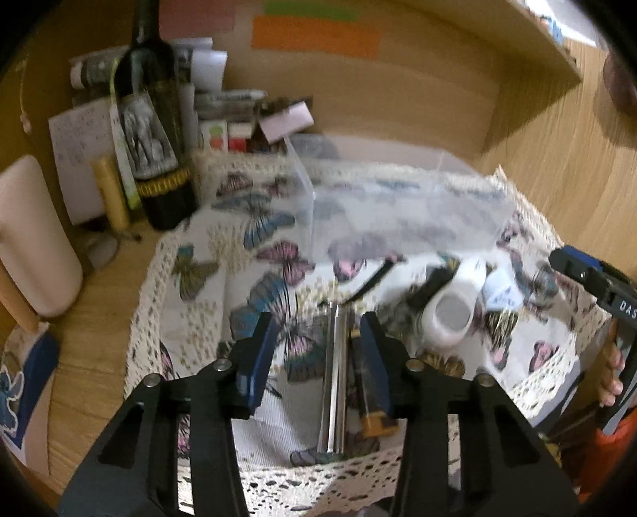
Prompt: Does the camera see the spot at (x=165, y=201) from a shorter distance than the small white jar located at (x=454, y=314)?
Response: no

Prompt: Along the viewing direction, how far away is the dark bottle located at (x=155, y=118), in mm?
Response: 162 mm

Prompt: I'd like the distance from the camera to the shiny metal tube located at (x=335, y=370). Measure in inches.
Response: 5.6 in

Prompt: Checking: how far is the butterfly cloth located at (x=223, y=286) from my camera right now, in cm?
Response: 18.6 cm

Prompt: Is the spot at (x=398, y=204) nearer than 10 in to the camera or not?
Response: yes

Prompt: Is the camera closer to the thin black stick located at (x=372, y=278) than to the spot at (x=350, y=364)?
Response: no

